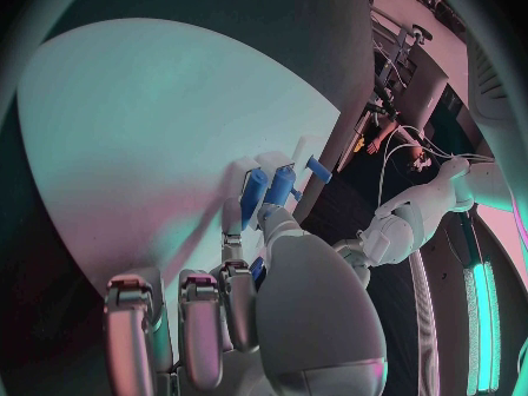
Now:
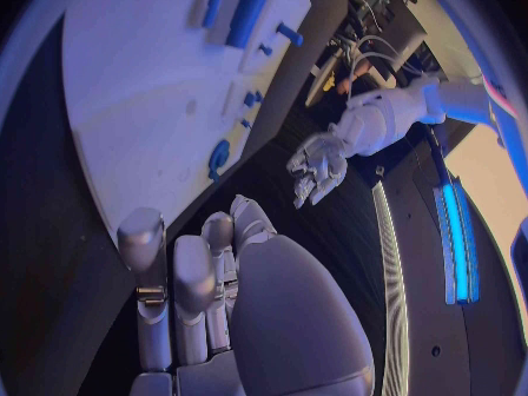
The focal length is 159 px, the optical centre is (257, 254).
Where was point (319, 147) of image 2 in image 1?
[346, 255]
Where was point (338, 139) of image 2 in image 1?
[364, 253]
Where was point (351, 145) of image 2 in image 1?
[376, 262]
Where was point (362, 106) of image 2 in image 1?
[390, 216]
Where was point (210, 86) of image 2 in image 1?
[244, 246]
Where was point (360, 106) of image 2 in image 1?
[387, 217]
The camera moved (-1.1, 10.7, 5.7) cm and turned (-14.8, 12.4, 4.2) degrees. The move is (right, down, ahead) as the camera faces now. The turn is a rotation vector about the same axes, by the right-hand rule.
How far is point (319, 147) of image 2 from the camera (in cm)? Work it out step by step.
In image 1: (346, 255)
Lens distortion: too large to triangulate
Estimated depth: about 35.4 cm
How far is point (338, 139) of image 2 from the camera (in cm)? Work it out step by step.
In image 1: (364, 253)
Lens distortion: too large to triangulate
Estimated depth: about 31.0 cm
